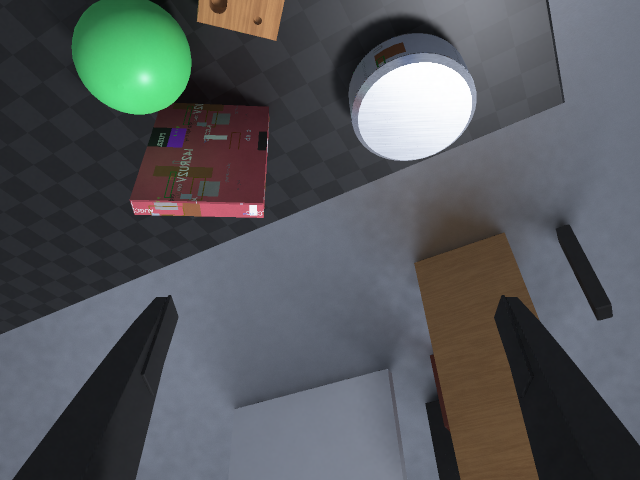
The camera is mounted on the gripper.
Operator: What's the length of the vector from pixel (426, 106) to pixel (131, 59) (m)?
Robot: 0.18
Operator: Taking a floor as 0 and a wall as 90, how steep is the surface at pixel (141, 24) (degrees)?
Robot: 64
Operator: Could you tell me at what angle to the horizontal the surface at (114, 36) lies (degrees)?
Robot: 48
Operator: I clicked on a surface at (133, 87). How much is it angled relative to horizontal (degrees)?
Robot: 10
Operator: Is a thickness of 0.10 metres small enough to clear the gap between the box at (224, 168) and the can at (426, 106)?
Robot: No.
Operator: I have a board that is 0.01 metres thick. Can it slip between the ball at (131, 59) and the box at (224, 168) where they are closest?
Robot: Yes.
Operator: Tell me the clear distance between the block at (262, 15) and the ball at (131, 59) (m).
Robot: 0.01
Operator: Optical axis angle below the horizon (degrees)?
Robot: 41
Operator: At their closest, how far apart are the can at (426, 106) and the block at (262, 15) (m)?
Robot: 0.06
